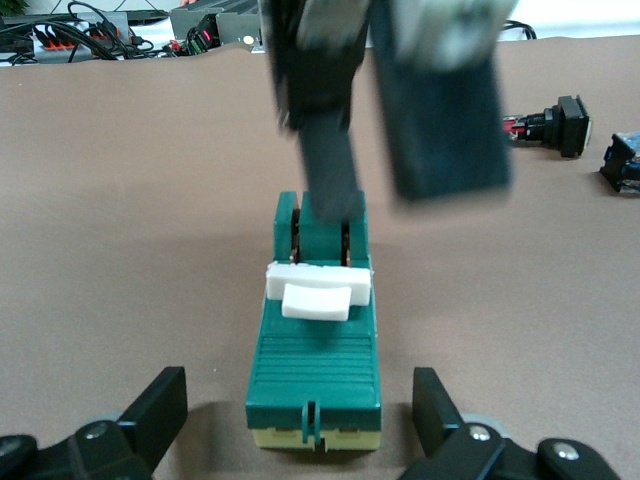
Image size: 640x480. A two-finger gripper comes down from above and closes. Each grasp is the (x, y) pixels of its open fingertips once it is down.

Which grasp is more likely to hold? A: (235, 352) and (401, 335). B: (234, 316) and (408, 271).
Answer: A

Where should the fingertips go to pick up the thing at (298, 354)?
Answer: [[231, 366], [405, 370]]

